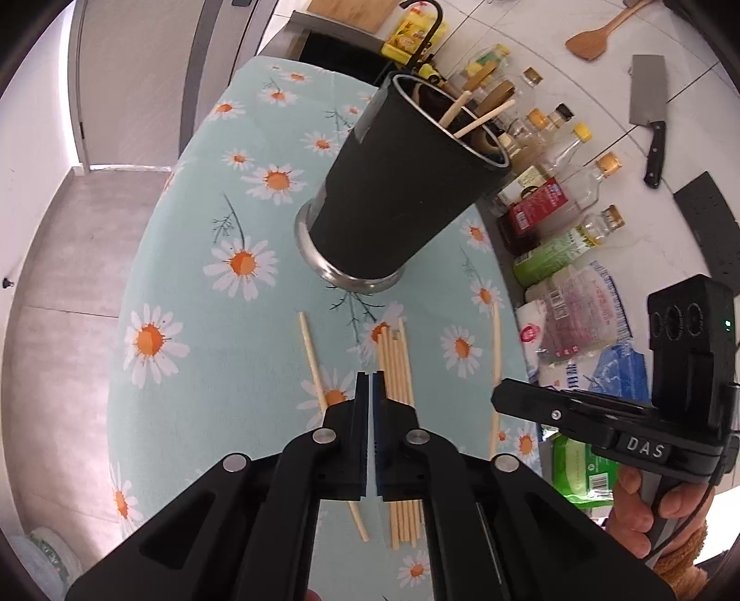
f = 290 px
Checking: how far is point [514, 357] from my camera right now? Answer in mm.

around 337 mm

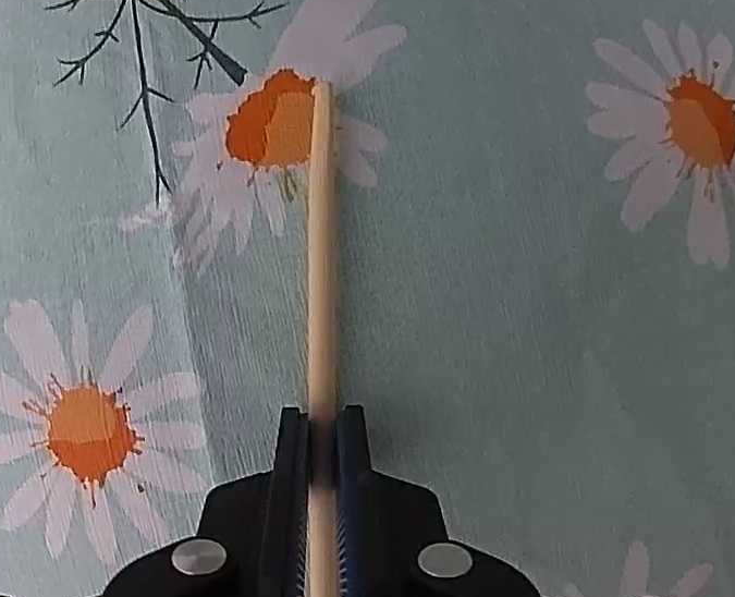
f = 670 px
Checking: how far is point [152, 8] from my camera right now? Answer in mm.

around 136 mm

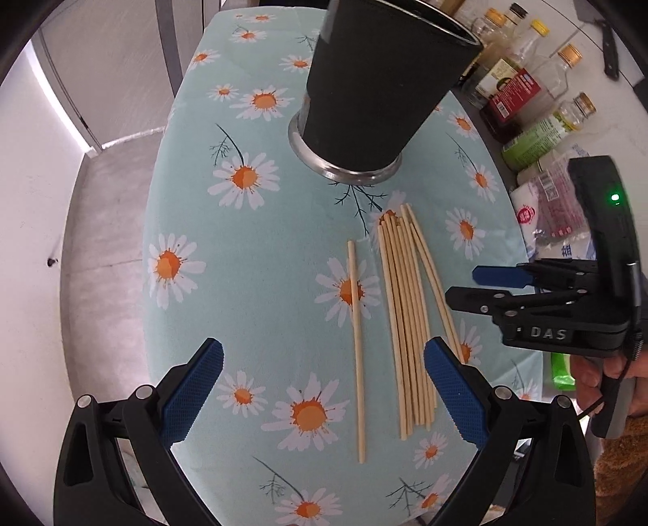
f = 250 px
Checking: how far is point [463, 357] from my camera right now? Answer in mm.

around 208 mm

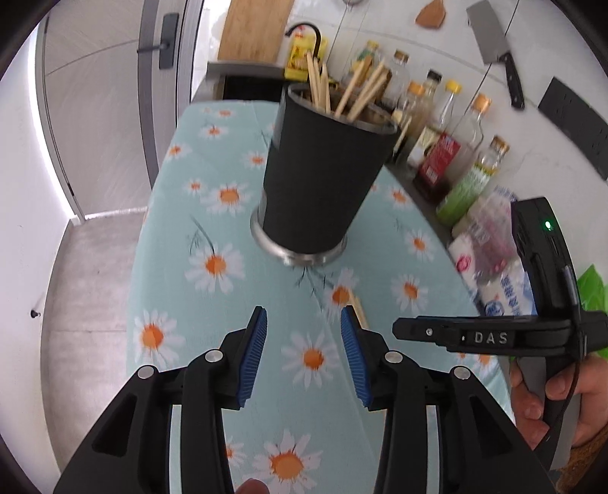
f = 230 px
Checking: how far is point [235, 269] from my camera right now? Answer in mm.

around 232 mm

